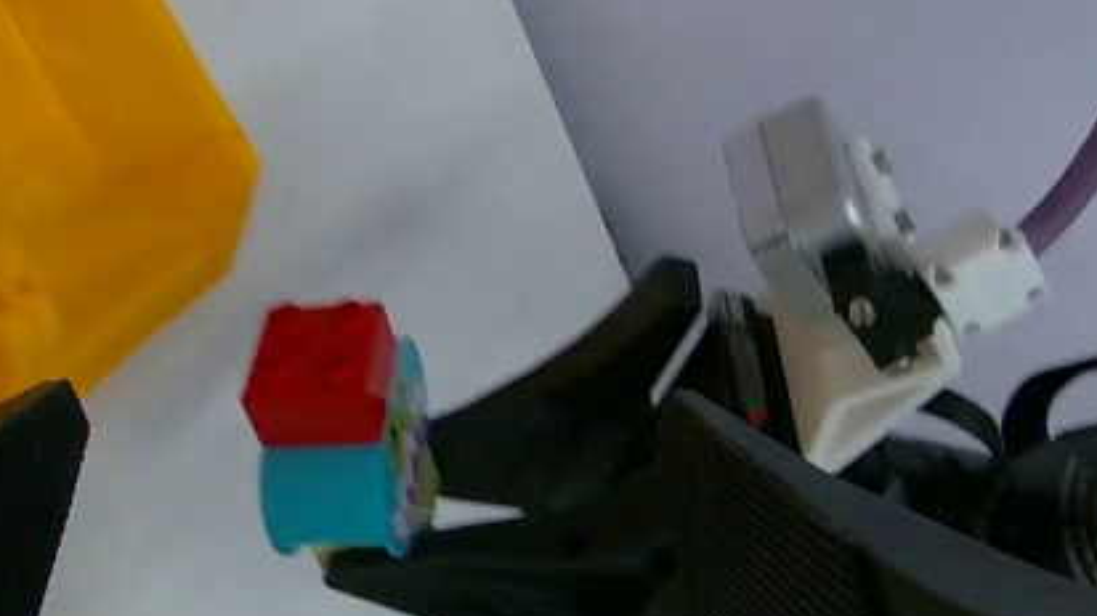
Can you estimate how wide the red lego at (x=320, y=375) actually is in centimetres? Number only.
3.4
